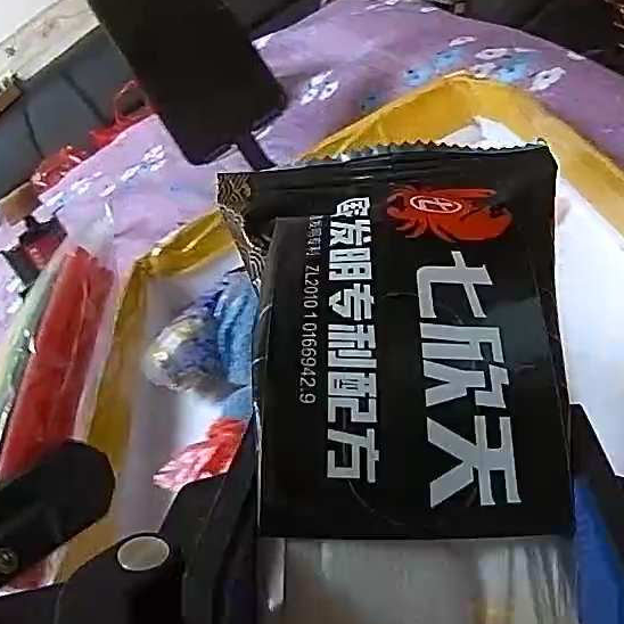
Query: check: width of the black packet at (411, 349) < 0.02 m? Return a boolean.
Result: False
